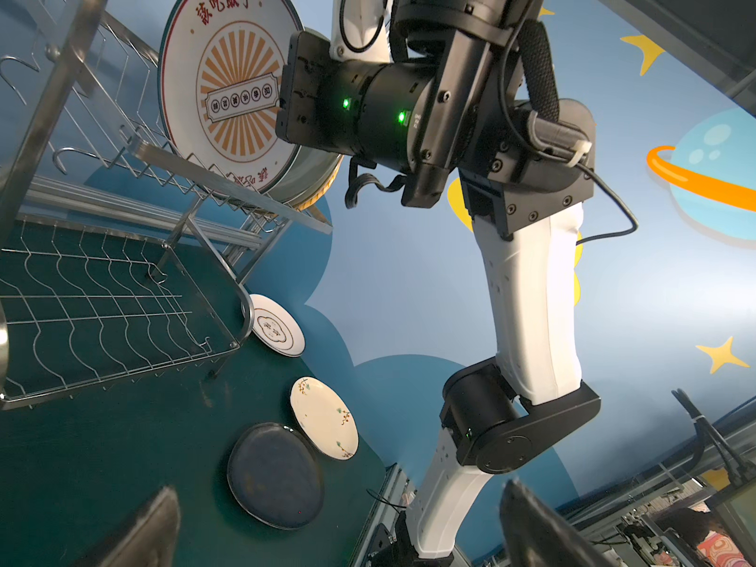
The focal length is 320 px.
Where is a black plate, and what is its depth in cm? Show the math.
Position in the image: (275, 479)
Edge pixels: (257, 519), (300, 433)
Size in pixels = √((300 - 257)² + (519 - 433)²) = 96 px
Actual size ≈ 16.5 cm
Distance from the camera = focal length · actual size / size in pixels = 320 · 16.5 / 96 = 55.0 cm
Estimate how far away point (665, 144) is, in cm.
59.9
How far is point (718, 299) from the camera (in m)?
0.581
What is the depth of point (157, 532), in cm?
8.1
